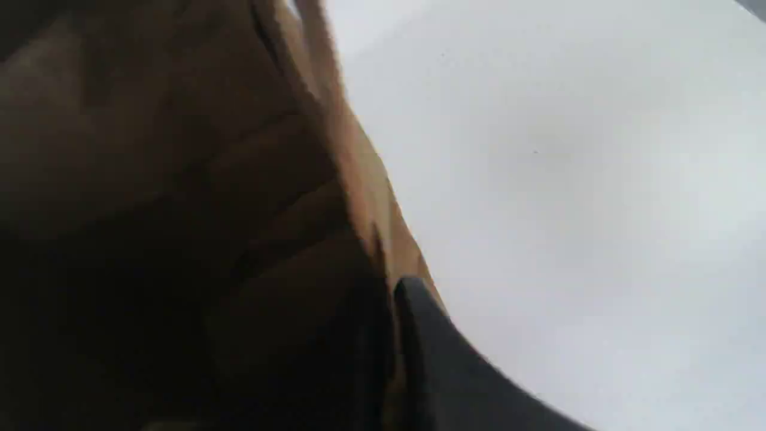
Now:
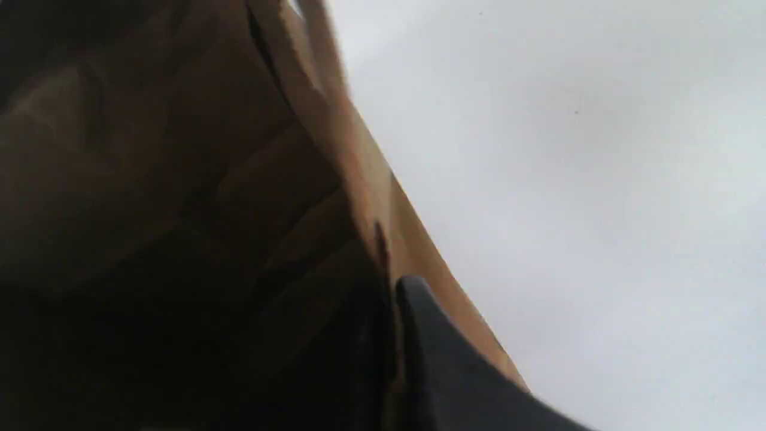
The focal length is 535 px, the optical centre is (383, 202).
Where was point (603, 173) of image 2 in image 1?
[554, 211]
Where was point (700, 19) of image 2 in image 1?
[642, 61]
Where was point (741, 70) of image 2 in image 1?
[681, 110]
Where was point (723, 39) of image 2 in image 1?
[664, 80]
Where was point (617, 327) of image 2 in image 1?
[569, 362]
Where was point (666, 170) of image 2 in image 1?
[612, 208]
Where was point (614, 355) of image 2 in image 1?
[566, 390]
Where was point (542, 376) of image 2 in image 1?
hidden
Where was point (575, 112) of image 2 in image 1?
[527, 151]
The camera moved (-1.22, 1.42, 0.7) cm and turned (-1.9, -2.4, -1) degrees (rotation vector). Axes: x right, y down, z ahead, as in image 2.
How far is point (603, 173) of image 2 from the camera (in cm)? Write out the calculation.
Match in image 1: (554, 211)
Lens distortion: small
Without the rotation = (554, 211) rotated by (1.9, 2.4, 1) degrees = (579, 196)
Parallax in x = 579 - 603 = -24 px
Pixels from centre = 579 - 383 = 196 px
Depth = (focal length × move right - pixels from centre × move ahead) / parallax = (535 × (-1.22) - 196 × 0.7) / (-24) = (-652.7 - 137.2) / (-24) = -789.9 / (-24) = 32.9 cm
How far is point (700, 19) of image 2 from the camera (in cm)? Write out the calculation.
Match in image 1: (642, 61)
Lens distortion: small
Without the rotation = (642, 61) rotated by (1.9, 2.4, 1) degrees = (676, 43)
Parallax in x = 676 - 700 = -24 px
Pixels from centre = 676 - 383 = 293 px
Depth = (focal length × move right - pixels from centre × move ahead) / parallax = (535 × (-1.22) - 293 × 0.7) / (-24) = (-652.7 - 205.1) / (-24) = -857.8 / (-24) = 35.7 cm
